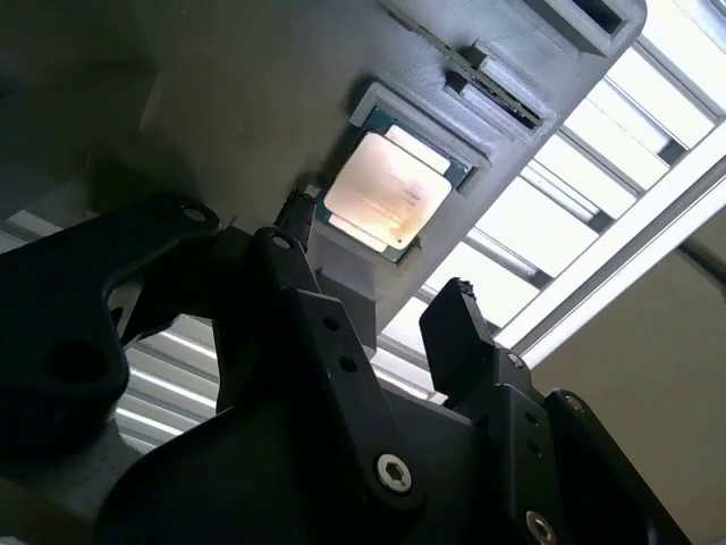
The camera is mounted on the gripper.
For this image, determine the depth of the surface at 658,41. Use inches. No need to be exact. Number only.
7

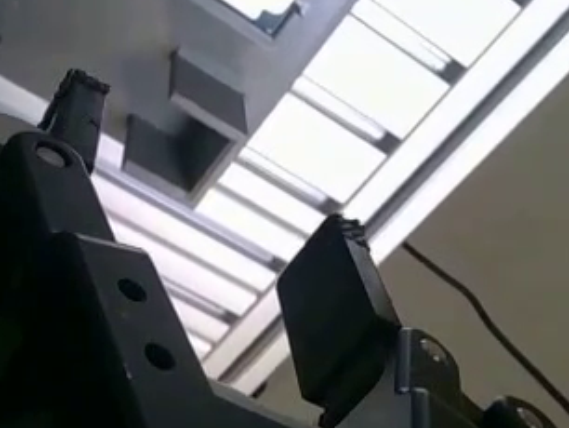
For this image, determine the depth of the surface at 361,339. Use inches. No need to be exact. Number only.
5

